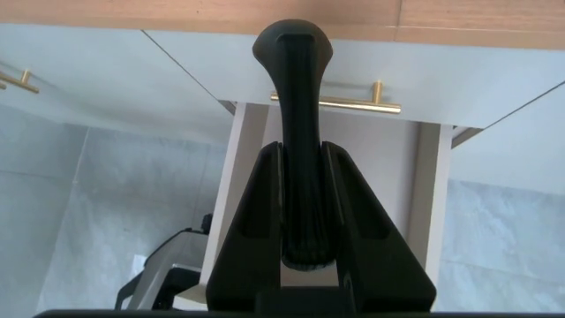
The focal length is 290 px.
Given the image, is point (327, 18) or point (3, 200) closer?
point (327, 18)

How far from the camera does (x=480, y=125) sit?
369 millimetres

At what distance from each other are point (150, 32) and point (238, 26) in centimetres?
9.0

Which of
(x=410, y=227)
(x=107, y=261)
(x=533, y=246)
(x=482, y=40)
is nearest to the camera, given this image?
(x=482, y=40)

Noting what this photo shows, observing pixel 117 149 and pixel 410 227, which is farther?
pixel 117 149

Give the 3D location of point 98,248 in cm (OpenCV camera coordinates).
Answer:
(-72.3, 35.7, 112.2)

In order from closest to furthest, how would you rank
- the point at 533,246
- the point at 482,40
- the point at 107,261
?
the point at 482,40, the point at 533,246, the point at 107,261

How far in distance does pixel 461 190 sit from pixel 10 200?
4.733ft

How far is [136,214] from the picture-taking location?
1116 mm

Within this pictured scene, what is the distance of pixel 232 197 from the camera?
19.69 inches

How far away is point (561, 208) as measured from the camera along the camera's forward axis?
80.5 centimetres

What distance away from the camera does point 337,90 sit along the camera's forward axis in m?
0.349

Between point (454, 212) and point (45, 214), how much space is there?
4.620 ft

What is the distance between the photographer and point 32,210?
1003mm

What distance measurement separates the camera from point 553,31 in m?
0.197

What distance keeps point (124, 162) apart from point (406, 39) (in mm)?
1212

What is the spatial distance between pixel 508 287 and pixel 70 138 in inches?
61.04

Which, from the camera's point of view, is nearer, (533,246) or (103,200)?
(533,246)

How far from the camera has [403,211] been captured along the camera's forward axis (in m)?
0.578

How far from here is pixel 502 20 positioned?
20.6 cm

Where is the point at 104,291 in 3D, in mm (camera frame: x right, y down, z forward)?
(-672, 508, 1078)

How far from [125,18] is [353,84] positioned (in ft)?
0.794

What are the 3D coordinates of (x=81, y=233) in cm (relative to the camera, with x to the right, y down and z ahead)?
(-80.8, 30.5, 114.9)
